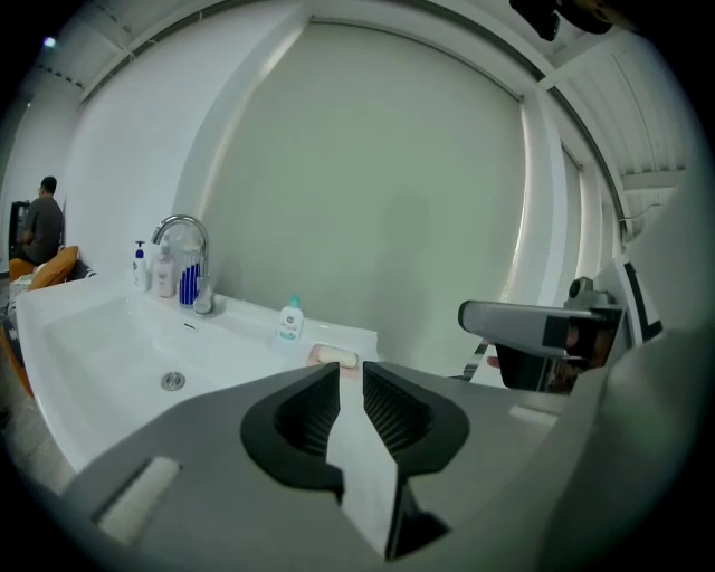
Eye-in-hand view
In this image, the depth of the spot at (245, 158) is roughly 20.4 inches.
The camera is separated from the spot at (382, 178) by 23.7 inches.
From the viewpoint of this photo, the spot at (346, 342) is 18.1 inches away.
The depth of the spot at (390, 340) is 28.9 inches.
